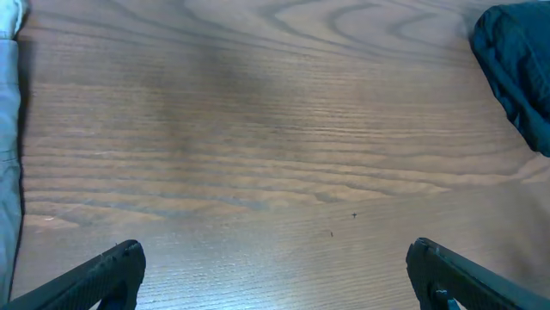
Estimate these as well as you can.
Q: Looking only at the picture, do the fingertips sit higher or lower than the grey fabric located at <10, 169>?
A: In the picture, the fingertips appear lower than the grey fabric located at <10, 169>.
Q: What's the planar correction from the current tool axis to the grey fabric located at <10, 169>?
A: The sideways and vertical offset from the gripper's axis to the grey fabric located at <10, 169> is 23 centimetres left and 4 centimetres down.
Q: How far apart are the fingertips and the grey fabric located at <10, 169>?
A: The distance separating the grey fabric located at <10, 169> from the fingertips is 27 centimetres.
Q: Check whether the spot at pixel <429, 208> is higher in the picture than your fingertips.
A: Yes.
